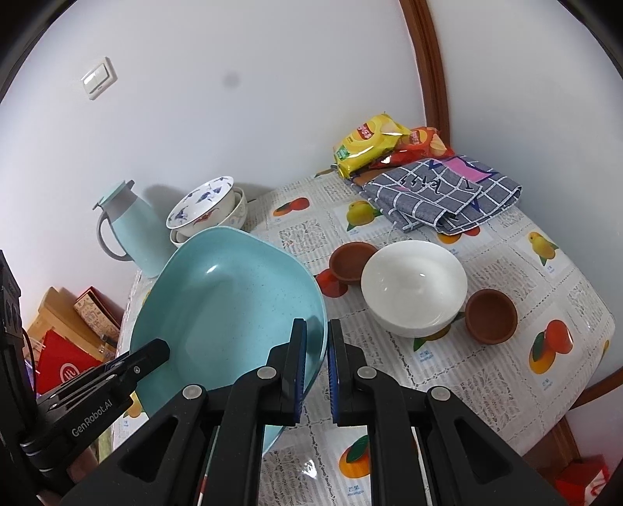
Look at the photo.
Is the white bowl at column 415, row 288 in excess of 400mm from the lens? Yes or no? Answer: no
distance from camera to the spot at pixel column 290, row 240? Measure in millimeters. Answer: about 436mm
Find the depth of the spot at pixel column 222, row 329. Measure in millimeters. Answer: about 150mm
